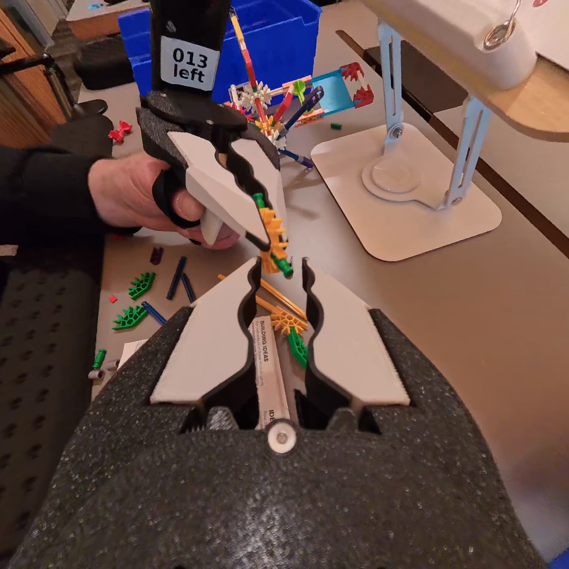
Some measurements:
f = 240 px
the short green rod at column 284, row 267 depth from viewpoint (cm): 13
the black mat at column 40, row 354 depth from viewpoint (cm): 23
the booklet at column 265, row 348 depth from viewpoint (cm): 22
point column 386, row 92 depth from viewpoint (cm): 29
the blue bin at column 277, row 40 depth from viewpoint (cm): 35
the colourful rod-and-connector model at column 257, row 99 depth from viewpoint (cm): 30
